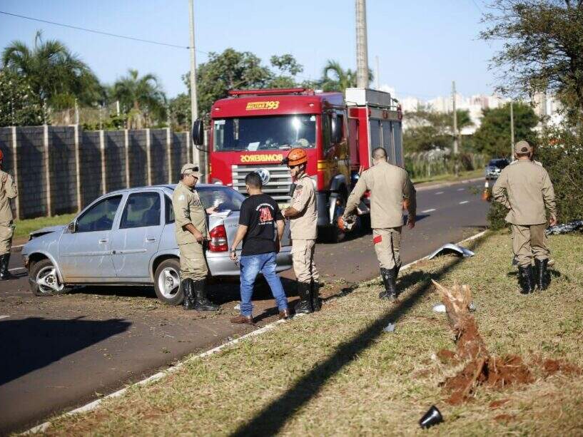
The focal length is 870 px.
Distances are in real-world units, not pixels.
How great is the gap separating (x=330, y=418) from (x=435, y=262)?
28.6ft

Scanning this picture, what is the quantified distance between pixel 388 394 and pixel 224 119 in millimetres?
12600

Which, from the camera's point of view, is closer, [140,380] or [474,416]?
[474,416]

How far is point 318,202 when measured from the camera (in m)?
18.0

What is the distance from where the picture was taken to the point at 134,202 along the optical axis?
11708 mm

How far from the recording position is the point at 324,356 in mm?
7779

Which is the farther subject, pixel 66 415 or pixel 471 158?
pixel 471 158

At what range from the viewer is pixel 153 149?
33771 mm

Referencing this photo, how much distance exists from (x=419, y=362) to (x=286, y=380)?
114 centimetres

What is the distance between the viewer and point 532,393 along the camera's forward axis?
6187mm

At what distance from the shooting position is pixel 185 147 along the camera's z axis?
119ft

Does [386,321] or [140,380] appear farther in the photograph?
[386,321]

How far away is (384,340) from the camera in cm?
824

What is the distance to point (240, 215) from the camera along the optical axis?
31.7 feet

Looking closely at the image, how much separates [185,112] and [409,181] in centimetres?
3219

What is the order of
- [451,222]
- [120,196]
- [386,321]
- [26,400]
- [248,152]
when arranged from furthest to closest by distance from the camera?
[451,222] → [248,152] → [120,196] → [386,321] → [26,400]

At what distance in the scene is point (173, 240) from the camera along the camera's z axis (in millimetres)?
11085

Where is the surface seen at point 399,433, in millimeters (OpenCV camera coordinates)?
(700, 1395, 5654)

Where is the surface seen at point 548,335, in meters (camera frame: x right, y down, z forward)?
(2.36, 1.08, 7.99)

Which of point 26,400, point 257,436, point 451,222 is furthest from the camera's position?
point 451,222

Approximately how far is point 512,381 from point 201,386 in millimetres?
2420

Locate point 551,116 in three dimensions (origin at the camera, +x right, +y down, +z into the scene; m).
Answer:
(6.22, -2.44, 20.75)

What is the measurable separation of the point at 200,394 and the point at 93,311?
182 inches
